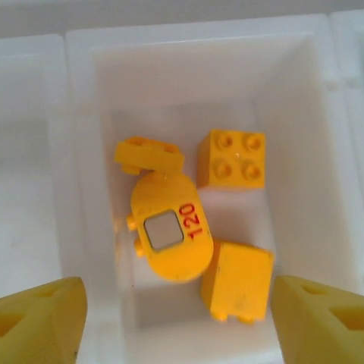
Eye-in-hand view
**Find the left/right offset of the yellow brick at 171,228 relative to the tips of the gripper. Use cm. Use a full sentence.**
I need to move sideways to line up with the yellow brick at 171,228, and the move is 0.3 centimeters left.

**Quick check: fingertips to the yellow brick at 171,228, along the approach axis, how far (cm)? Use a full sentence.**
Along the gripper's pointing direction, the yellow brick at 171,228 lies ahead of the fingertips by 6.9 centimeters.

